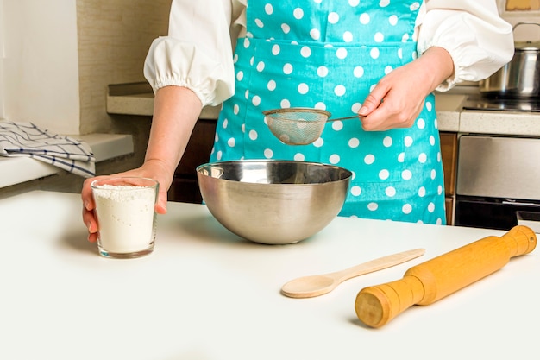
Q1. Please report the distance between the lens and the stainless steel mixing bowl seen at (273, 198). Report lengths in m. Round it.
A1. 1.4m

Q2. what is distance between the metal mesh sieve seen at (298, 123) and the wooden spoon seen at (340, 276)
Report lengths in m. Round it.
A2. 0.4m

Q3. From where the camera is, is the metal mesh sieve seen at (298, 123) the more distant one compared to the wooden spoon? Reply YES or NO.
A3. YES

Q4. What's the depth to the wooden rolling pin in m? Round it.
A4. 1.3m

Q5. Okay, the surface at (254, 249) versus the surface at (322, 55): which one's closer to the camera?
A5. the surface at (254, 249)

